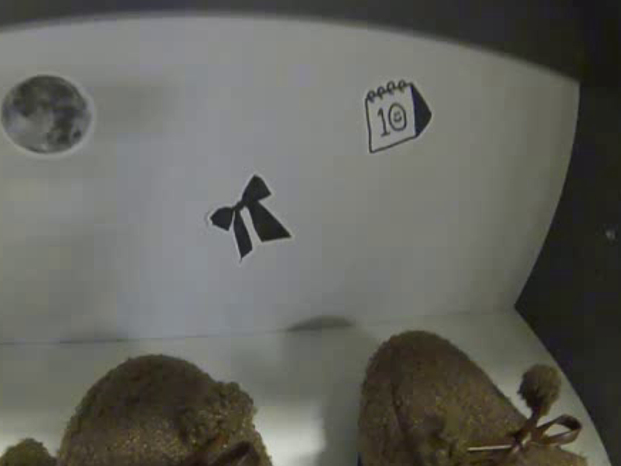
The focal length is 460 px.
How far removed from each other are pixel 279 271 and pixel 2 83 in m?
0.180

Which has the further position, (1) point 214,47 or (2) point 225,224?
(2) point 225,224

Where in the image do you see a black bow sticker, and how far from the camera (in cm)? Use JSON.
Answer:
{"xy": [254, 211], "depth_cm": 23.2}

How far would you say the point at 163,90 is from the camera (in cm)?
18.2

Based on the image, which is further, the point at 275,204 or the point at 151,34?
the point at 275,204

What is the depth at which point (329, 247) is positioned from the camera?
26.3cm

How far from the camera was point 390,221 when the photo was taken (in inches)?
10.59

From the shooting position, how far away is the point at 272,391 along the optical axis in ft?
0.797

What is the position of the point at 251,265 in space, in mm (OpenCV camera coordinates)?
(-33, 20, 250)

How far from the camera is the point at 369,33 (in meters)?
0.205

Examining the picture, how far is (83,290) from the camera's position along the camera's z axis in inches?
8.57

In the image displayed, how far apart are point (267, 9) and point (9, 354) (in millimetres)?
255

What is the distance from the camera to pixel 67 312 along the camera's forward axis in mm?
221

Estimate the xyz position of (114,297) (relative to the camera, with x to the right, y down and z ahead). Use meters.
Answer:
(-0.105, 0.040, 0.227)

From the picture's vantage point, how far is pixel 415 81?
0.228 m

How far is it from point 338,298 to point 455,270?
9.4cm

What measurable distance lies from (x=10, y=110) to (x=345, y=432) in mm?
243

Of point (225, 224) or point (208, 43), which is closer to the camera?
point (208, 43)
